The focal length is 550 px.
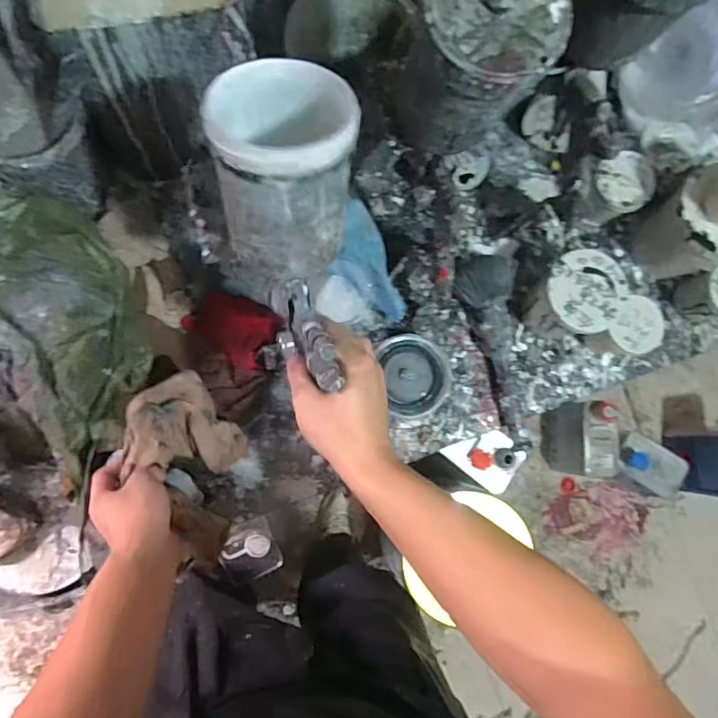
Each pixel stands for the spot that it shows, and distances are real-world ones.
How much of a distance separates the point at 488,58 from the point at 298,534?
3.735 ft

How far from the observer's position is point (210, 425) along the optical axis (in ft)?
1.957

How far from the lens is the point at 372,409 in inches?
17.47

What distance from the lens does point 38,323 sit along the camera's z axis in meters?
0.602

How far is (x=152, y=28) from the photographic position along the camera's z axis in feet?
1.523

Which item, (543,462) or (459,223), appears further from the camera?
(543,462)

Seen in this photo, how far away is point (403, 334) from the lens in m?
0.671

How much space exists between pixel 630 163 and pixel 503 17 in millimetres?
379

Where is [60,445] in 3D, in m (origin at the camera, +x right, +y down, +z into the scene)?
(-0.325, 0.095, 0.592)

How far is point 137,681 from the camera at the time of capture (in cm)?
37.9

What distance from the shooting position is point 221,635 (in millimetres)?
596

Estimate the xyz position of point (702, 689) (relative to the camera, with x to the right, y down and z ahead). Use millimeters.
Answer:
(804, 778, 1259)

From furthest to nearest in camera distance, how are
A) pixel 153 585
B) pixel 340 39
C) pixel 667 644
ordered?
pixel 667 644
pixel 340 39
pixel 153 585

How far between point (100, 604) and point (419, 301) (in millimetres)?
477

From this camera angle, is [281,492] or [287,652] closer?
[287,652]

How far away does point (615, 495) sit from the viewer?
1.352 meters

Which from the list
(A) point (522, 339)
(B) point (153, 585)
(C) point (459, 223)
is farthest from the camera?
(A) point (522, 339)

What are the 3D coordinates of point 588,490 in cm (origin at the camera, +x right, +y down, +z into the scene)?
(56.2, 32.6, 134.6)

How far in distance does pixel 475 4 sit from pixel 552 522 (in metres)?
1.216

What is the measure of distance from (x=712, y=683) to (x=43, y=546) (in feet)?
4.877

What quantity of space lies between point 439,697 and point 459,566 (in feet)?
0.753

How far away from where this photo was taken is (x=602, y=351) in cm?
71.4

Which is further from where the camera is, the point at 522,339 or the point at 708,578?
the point at 708,578
